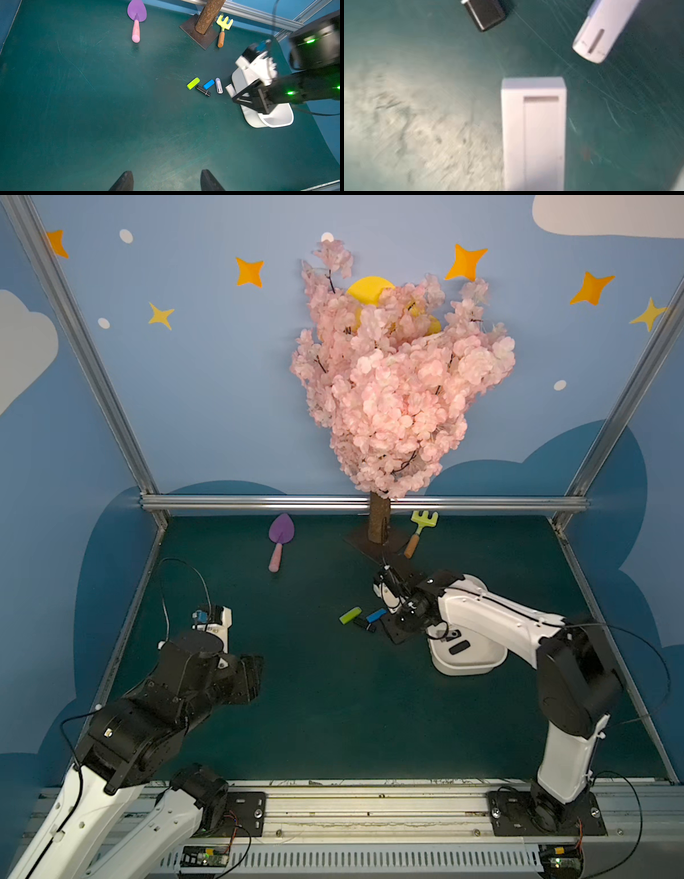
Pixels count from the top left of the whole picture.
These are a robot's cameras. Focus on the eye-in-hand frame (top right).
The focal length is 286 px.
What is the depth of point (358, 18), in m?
0.15
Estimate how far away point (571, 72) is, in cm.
15.8
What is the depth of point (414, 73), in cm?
15.8
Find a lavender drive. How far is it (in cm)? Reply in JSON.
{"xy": [618, 0], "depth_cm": 14.3}
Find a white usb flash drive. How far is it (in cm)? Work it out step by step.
Pixel: (533, 141)
Opposite edges: (503, 168), (564, 167)
Size in pixels = √((564 - 503)² + (168 - 167)²) = 61 px
Physical size ≈ 1.8 cm
Distance from the camera = focal length × physical size / size in pixels = 286 × 1.8 / 61 = 8.4 cm
